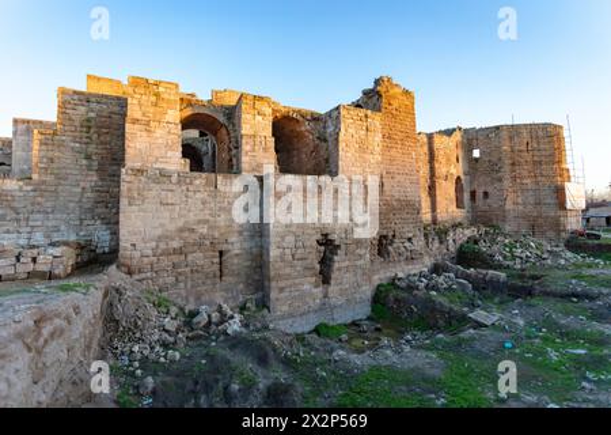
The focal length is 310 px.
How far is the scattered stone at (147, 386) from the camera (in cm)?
417.2
